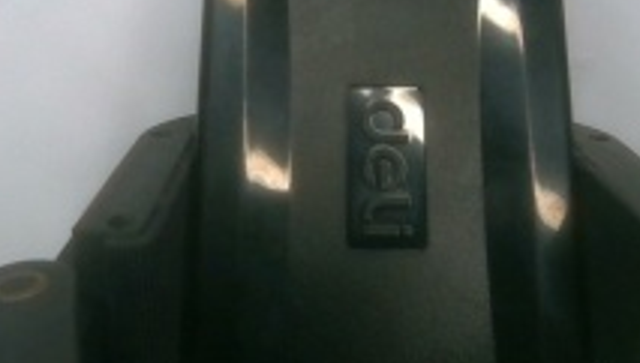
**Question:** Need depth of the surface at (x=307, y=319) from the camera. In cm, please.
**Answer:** 7.7

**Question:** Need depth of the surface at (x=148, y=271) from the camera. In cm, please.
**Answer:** 6.5

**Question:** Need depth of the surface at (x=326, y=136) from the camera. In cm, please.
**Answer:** 7.9

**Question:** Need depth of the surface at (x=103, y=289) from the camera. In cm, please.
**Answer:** 6.4

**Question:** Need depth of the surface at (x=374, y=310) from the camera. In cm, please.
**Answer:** 7.7

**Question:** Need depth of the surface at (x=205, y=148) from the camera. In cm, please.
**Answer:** 7.9

